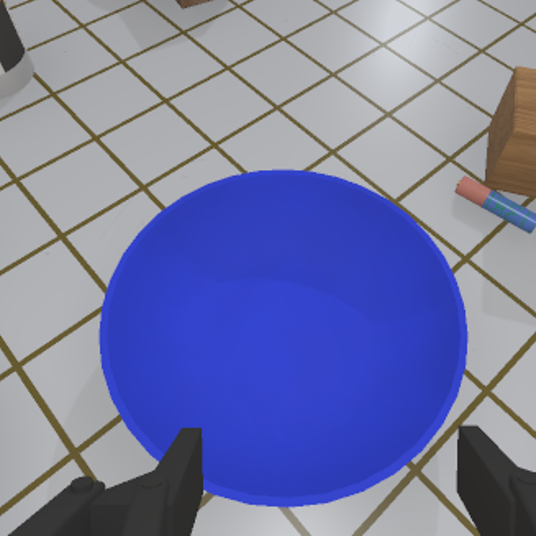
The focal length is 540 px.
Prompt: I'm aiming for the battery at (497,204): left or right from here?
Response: right

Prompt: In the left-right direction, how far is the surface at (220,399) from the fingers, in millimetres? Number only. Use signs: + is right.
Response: -40

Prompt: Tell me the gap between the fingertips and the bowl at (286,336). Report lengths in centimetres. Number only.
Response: 8.9

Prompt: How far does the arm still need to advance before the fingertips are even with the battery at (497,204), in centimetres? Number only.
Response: 13.2

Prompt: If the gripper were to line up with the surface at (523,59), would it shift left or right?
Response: right

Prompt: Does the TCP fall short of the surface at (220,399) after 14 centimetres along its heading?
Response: no

